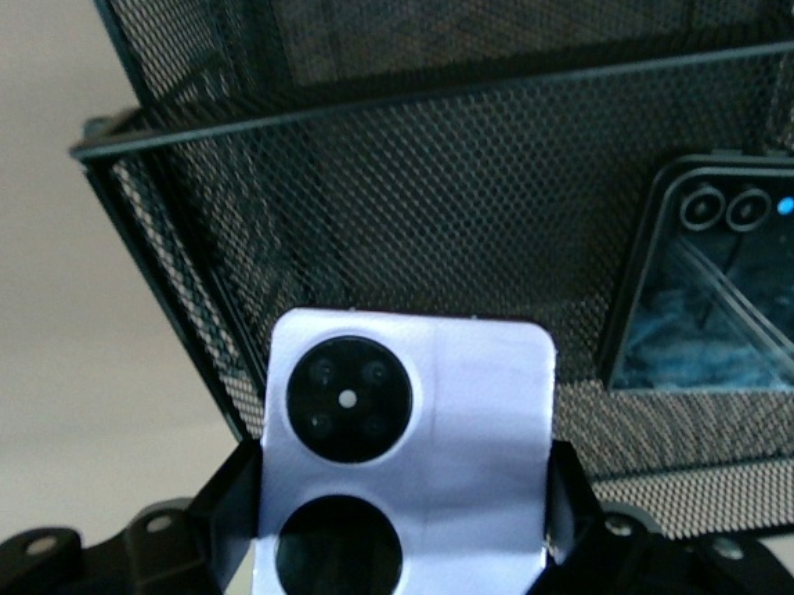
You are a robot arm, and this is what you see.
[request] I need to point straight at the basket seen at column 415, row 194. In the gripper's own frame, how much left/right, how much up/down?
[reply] Left by 0.4 centimeters, up by 8.3 centimeters
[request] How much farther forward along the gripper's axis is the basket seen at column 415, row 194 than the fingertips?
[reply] 13.6 centimeters
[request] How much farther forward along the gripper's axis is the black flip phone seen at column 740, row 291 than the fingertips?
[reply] 1.6 centimeters
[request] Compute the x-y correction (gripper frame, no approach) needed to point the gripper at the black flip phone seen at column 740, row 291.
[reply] Right by 10.8 centimeters, up by 4.9 centimeters
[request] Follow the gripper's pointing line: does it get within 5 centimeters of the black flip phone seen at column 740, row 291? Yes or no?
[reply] No
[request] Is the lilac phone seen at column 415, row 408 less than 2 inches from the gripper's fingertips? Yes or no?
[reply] Yes
